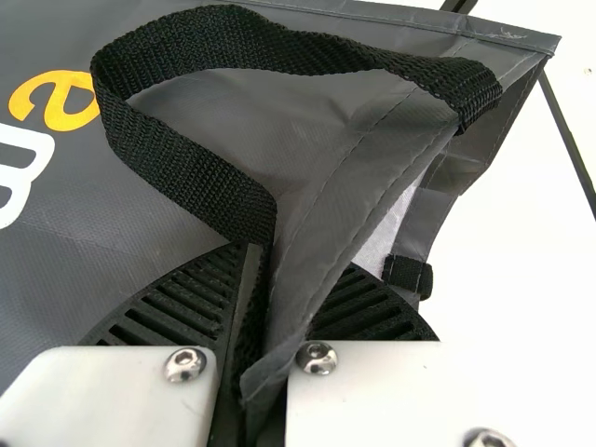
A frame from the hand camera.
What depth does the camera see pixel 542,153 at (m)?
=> 0.448 meters
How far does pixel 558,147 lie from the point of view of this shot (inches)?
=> 17.9 inches
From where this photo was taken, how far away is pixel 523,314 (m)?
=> 0.375 meters
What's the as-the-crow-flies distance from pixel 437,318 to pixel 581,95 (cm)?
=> 39.0 centimeters
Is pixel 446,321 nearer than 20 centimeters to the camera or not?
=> No
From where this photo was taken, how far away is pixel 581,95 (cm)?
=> 49.2 centimeters
